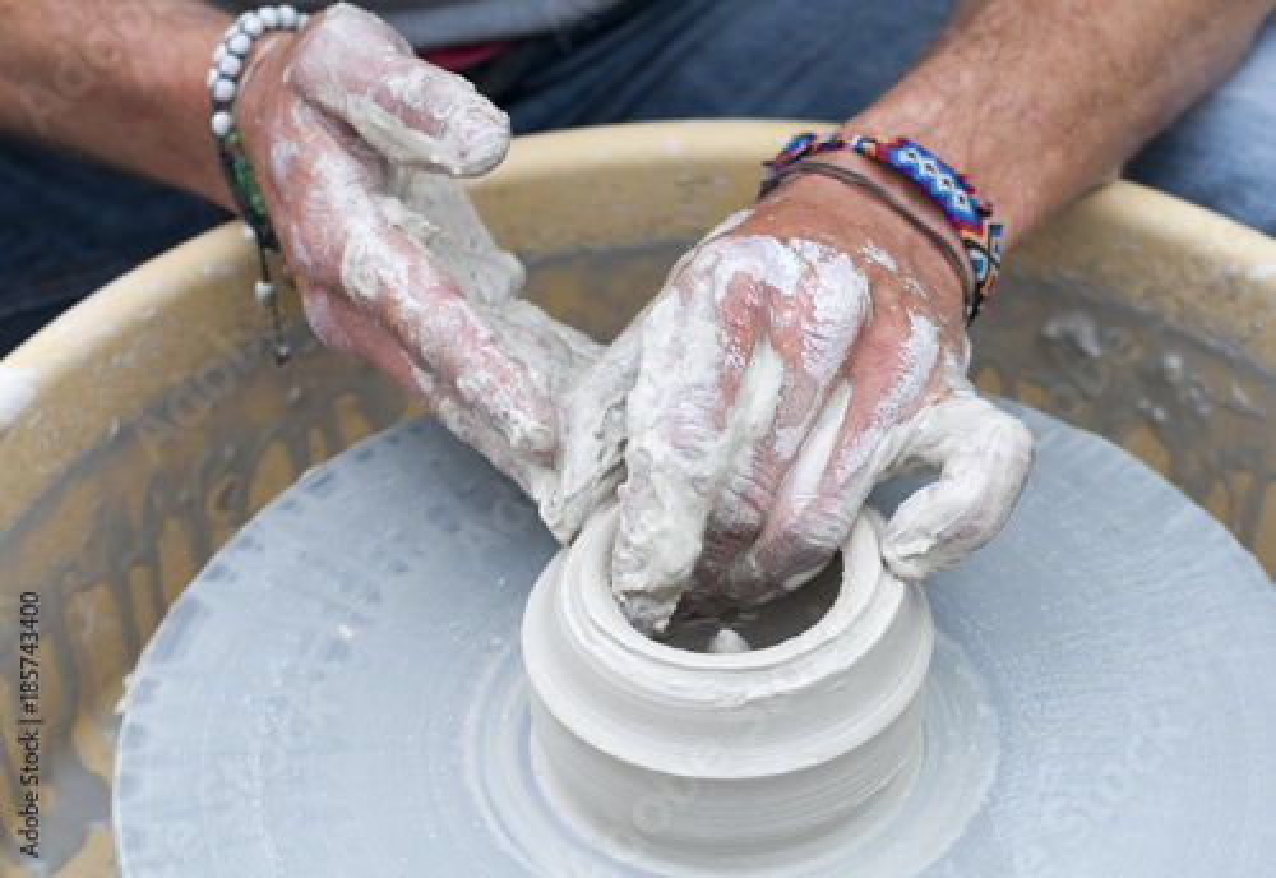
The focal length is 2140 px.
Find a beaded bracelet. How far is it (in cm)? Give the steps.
Pixel: (932, 185)
Endpoints: (805, 133), (999, 248)
Size in pixels = √((999 − 805)² + (248 − 133)²) = 226 px
Physical size ≈ 6.5 cm
Depth = focal length × physical size / size in pixels = 2140 × 6.5 / 226 = 61.5 cm
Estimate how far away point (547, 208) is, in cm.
75.0
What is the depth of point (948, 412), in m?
0.522
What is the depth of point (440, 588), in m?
0.593
